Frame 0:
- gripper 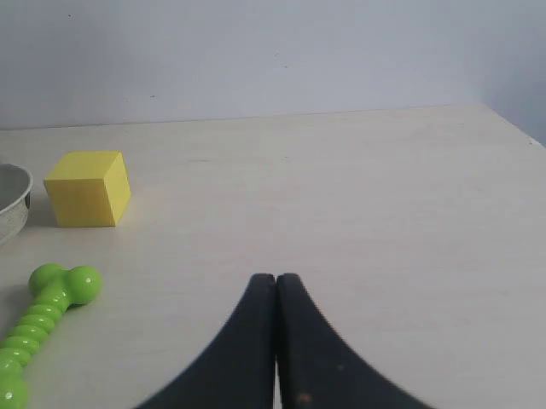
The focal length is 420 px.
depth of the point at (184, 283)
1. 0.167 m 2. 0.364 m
2.
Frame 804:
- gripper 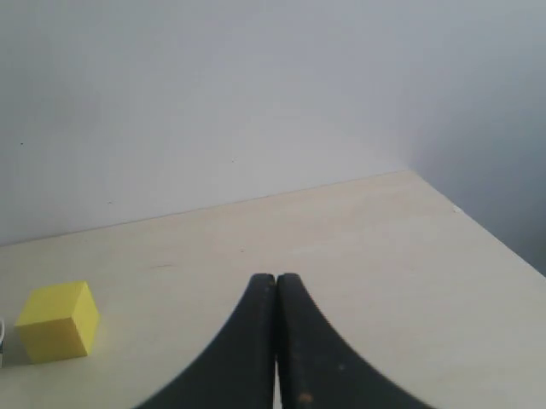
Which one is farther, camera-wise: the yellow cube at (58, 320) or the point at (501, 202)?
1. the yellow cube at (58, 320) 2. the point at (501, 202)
2.
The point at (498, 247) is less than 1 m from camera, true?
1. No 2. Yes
2.
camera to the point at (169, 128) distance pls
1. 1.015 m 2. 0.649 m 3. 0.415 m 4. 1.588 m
2.
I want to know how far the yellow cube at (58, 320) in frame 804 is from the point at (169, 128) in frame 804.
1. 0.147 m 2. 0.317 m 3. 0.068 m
2.
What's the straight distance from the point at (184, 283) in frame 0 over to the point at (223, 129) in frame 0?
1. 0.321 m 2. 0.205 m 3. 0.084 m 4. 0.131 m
1.
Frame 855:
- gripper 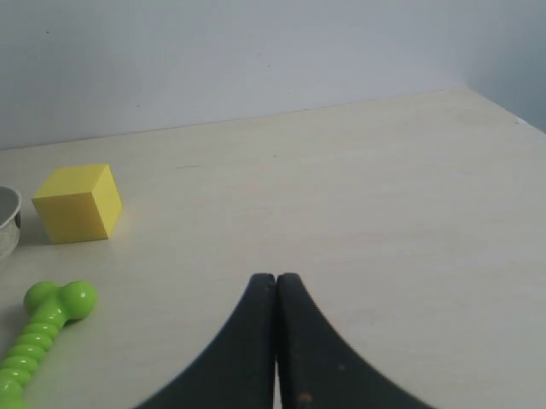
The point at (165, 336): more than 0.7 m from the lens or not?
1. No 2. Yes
1.
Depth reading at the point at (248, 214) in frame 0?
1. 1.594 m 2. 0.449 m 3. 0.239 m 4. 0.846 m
2.
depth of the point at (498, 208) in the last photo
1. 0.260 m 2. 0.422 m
2.
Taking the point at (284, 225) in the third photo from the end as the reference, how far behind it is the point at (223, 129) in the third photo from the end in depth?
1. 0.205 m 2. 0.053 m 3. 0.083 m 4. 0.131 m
1.
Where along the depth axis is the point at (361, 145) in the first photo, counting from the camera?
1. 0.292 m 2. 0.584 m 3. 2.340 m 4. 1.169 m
2.
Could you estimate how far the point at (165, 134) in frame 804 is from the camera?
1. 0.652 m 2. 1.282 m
1.
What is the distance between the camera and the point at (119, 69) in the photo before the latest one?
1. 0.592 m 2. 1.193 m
1.
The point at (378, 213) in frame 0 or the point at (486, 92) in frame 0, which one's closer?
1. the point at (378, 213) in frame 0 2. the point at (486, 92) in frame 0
1.
